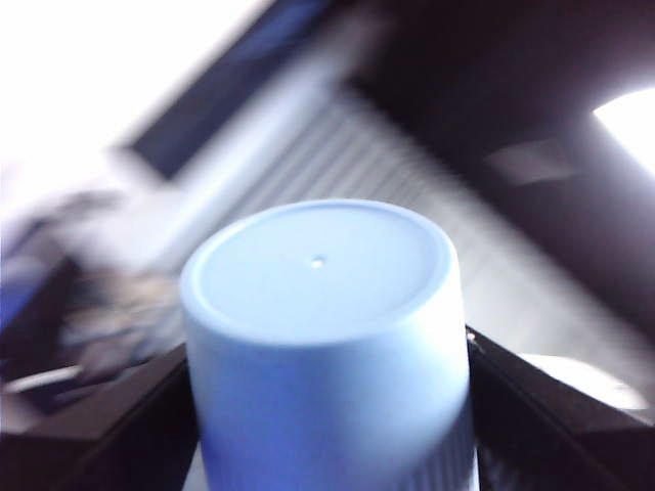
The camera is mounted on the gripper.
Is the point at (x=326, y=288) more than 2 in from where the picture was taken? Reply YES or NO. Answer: YES
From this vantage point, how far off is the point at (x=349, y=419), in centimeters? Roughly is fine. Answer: Approximately 8 cm.
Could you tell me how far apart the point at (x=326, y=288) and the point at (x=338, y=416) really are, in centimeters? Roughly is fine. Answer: 2 cm
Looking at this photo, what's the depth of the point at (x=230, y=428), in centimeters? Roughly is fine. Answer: Around 9 cm.
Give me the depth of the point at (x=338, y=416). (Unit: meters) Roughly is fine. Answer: Roughly 0.08 m.
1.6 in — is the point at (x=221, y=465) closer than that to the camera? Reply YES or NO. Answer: NO
